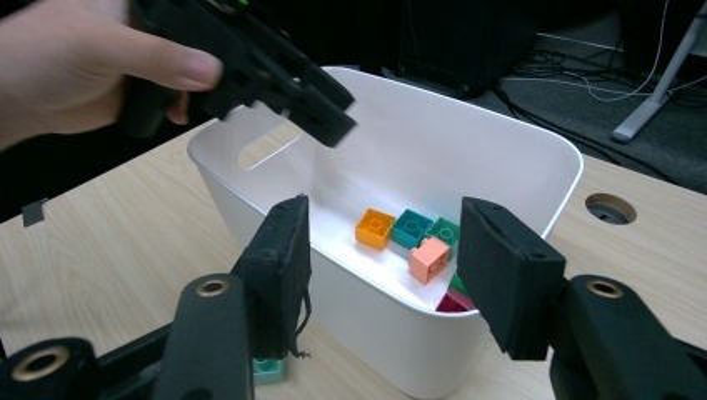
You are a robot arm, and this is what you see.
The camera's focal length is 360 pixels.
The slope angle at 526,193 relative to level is 84°.
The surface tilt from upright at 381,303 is 3°.
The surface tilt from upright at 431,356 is 3°.
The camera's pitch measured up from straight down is 46°.
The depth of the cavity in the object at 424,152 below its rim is 0.143 m.
